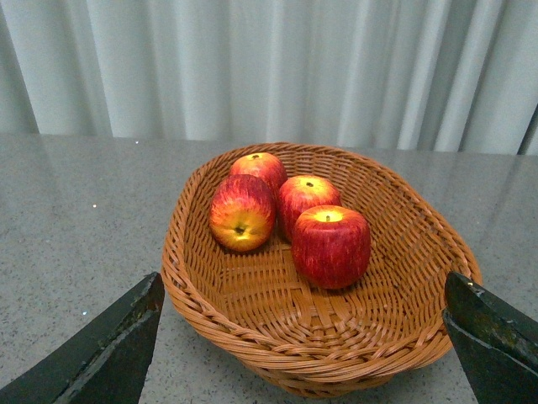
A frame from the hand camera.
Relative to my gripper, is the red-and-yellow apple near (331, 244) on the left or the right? The answer is right.
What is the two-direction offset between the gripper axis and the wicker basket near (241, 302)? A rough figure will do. To line the gripper up with the wicker basket near (241, 302) in its own frame, it should move 3 cm to the left and 14 cm down.
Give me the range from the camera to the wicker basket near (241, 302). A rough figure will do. It's roughly 28 cm from the lens.
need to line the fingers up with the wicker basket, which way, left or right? For the wicker basket, it's left.
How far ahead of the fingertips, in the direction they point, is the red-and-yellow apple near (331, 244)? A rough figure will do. Roughly 13 cm ahead of the tips.
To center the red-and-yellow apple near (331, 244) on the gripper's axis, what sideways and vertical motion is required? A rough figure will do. Go 4 cm to the right and 9 cm down.
